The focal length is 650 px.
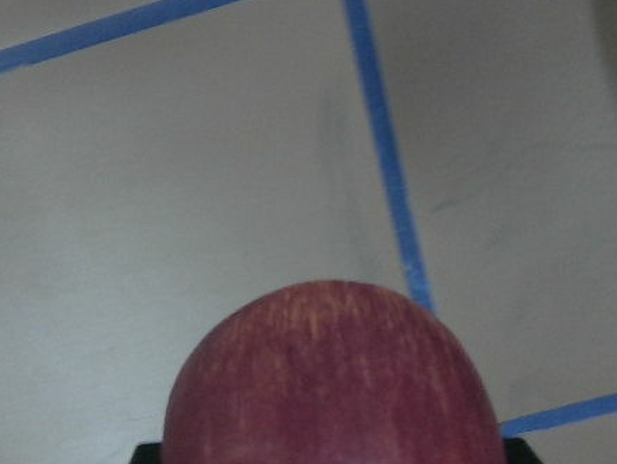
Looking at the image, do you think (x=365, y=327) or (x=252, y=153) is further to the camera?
(x=252, y=153)

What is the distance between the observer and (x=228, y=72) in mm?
289

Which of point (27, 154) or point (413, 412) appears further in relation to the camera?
point (27, 154)

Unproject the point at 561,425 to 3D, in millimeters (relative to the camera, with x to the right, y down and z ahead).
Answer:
(127, 97, 334)

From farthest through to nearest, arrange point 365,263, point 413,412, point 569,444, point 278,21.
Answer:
point 569,444 → point 365,263 → point 278,21 → point 413,412

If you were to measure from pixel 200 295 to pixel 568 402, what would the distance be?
0.19m

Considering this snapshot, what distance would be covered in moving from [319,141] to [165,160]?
71 millimetres

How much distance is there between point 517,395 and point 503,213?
0.09 metres

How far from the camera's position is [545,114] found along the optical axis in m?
0.30

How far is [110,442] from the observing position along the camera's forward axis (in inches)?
12.92

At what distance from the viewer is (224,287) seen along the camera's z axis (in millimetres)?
311

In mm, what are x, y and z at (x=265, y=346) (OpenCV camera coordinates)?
(-9, 23, 130)

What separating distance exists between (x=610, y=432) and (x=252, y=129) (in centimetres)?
23.4

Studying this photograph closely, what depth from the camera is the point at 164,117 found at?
0.29 meters

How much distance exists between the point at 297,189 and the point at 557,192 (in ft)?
0.39

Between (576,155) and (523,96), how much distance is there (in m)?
0.04

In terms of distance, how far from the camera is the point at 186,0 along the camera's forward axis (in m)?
0.28

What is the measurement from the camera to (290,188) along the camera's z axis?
302 millimetres

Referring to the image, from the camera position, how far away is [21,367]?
1.043 ft

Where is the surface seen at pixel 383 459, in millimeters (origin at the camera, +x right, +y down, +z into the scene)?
(13, 39, 113)

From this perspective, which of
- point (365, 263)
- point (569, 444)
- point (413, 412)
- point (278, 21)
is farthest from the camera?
point (569, 444)

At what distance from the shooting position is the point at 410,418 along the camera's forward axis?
119 mm

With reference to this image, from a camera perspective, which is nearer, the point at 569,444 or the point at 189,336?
the point at 189,336
